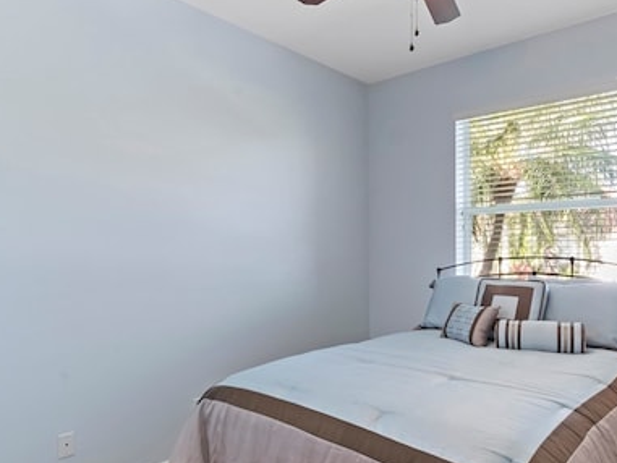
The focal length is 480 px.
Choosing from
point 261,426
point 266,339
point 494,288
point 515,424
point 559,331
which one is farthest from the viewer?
point 266,339

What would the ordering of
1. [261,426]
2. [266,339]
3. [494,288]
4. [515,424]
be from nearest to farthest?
[515,424] → [261,426] → [494,288] → [266,339]

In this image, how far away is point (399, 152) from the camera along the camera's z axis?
386 cm

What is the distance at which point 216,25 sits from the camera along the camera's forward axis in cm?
308

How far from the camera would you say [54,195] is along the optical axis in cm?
244

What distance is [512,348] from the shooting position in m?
2.30

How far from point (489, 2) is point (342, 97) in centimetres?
145

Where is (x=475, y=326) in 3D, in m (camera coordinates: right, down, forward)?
(0.91, 0.52, 2.48)

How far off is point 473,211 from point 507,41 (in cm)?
117

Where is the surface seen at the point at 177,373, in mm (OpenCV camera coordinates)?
(-736, 819, 2823)

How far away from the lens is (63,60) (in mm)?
2498

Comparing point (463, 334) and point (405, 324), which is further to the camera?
point (405, 324)

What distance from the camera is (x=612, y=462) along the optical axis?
1.42 meters

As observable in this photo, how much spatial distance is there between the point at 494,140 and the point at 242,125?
1.75 metres

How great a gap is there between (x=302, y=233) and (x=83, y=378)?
1.66m

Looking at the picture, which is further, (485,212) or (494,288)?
(485,212)

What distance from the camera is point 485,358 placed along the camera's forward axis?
6.88ft

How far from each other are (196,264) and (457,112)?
2.13 metres

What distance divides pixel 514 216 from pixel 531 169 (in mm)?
339

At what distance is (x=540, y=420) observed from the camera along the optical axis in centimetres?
135

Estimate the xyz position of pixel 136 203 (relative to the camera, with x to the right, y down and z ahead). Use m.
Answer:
(-0.90, -0.14, 2.70)

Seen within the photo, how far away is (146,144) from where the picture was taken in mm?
2759

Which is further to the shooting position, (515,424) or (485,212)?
(485,212)
